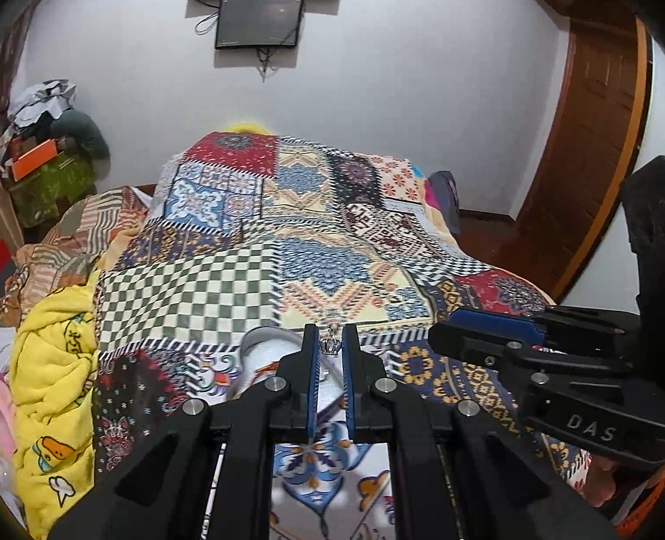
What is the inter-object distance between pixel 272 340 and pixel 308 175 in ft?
1.70

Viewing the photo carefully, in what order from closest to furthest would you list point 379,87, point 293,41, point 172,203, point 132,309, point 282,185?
point 132,309 → point 172,203 → point 282,185 → point 293,41 → point 379,87

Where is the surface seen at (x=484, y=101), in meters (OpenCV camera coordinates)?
(0.972, -1.075, 1.260)

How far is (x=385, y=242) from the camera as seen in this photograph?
1.883 ft

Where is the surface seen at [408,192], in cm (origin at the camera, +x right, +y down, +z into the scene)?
(22.0, -22.4, 73.5)

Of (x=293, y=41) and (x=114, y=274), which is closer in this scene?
(x=114, y=274)

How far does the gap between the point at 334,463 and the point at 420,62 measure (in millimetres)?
1655

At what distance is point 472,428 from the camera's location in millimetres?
57

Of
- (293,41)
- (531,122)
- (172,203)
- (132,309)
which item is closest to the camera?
(132,309)

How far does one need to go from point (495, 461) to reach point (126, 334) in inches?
13.06

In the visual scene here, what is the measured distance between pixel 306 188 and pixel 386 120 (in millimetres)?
1010

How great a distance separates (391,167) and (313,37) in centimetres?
89.4

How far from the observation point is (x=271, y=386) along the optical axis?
0.257 ft

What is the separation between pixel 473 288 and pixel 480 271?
12.2 centimetres

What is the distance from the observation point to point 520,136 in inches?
57.01

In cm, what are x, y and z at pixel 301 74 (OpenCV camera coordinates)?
(-15.8, -98.0, 108.1)

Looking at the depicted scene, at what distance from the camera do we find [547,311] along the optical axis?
127 millimetres

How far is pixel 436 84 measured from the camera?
46.63 inches

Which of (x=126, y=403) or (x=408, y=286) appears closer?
(x=126, y=403)

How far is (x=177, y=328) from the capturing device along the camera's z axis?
0.23m

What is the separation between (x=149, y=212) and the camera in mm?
475

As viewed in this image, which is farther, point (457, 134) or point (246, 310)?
point (457, 134)

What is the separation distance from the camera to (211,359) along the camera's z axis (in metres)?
0.23
